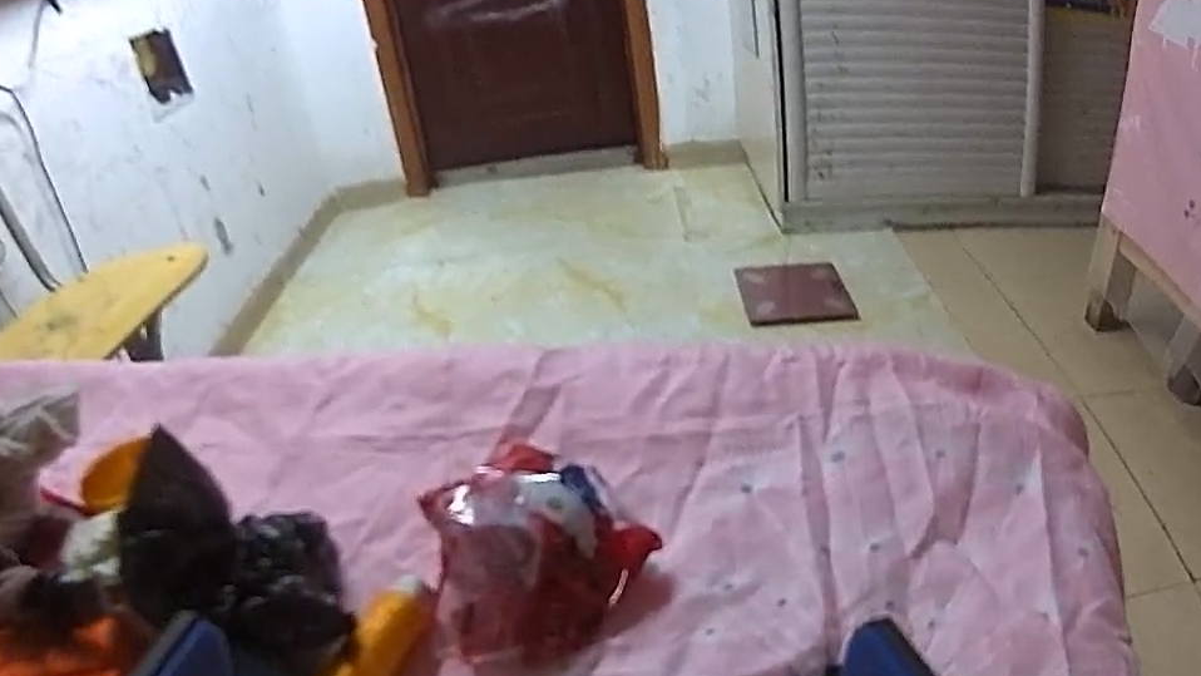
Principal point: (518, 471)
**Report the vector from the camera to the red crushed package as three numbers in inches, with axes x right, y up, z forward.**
[0.0, -1.3, 7.6]

